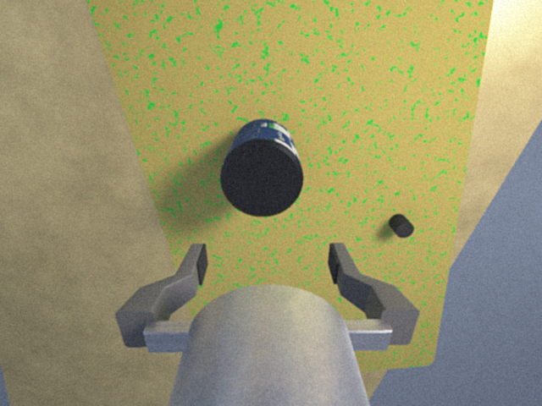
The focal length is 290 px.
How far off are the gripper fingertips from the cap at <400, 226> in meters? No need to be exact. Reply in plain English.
Measured at the fingertips, my distance to the cap at <400, 226> is 0.28 meters.

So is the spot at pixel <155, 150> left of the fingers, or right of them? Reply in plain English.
Measured against the claw, the spot at pixel <155, 150> lies left.

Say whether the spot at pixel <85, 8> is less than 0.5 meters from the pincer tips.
Yep.

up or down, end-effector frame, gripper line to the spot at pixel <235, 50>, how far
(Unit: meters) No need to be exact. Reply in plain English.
On the wrist cam picture, the spot at pixel <235, 50> is away from where the fingers aim, vertically, by 0.10 meters up.

